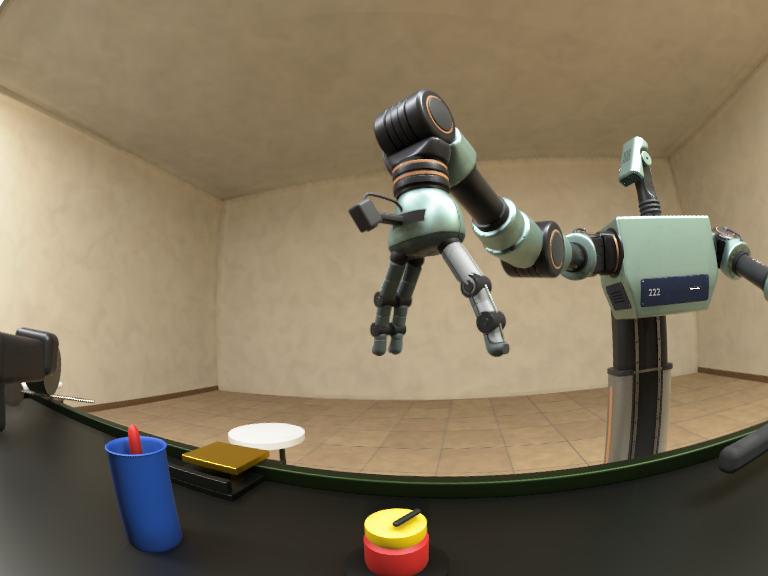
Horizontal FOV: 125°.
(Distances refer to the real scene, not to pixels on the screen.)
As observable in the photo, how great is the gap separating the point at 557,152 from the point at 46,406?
6.692m

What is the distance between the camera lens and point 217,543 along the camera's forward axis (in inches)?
12.55

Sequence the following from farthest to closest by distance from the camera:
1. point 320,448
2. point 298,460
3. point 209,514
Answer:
point 320,448 → point 298,460 → point 209,514

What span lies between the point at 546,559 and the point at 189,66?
176.19 inches

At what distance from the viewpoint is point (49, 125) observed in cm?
281.2

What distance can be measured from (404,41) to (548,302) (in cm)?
429.6

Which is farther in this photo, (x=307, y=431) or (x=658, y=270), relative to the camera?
(x=307, y=431)

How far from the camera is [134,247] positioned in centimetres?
460.0

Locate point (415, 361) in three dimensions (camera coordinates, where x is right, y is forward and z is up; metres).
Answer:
(0.511, 5.610, -1.192)

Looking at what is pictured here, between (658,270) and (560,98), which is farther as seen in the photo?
(560,98)

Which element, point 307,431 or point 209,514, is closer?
point 209,514

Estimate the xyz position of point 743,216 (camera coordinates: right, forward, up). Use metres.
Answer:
(5.111, 3.050, 1.017)

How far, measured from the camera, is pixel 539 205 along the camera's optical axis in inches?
213.36

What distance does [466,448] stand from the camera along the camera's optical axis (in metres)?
2.972

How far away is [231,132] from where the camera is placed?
14.547ft

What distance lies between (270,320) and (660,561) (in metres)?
6.563

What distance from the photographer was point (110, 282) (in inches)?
161.84

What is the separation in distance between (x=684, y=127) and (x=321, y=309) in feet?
23.057

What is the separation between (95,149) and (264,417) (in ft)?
15.358

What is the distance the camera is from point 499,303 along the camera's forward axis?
5407mm

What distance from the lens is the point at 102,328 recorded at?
390.8 centimetres

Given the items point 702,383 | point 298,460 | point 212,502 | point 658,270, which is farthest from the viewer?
point 702,383

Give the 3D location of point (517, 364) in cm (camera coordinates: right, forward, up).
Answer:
(211.9, 522.5, -121.4)
